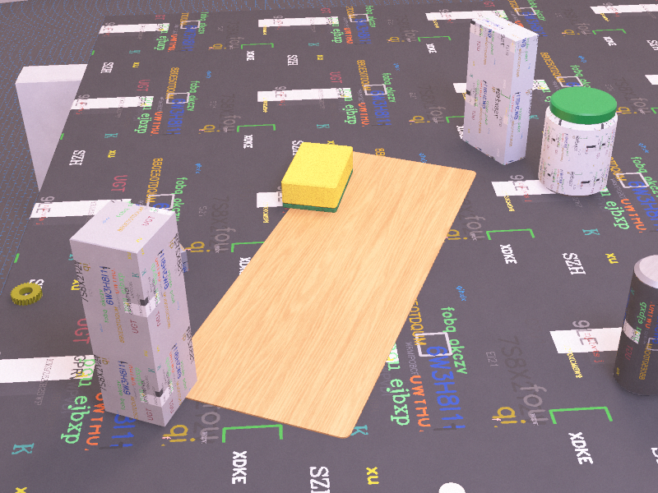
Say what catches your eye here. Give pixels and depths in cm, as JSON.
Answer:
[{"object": "sponge", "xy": [317, 177], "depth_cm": 118.9}, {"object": "jar", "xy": [577, 141], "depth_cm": 116.5}]

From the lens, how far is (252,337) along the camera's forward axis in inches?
39.17

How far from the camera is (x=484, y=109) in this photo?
128.3 centimetres

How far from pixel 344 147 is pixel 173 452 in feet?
1.73

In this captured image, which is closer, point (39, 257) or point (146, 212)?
point (146, 212)

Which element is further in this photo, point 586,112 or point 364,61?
point 364,61

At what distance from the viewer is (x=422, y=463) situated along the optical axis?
849mm

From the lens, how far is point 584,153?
117.2cm

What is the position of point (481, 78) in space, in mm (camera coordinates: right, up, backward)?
(203, 224, -1266)

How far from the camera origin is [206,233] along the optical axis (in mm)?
1162

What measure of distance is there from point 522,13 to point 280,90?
0.53m

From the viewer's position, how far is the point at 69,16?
400.1 cm

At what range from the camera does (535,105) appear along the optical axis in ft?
4.70

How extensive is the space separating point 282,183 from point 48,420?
1.400 feet

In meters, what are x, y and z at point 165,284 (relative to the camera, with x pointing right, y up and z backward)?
(-0.144, -0.034, -0.837)

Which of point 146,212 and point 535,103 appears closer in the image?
point 146,212

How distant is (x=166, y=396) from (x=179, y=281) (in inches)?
4.32

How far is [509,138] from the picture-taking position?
126.5 cm
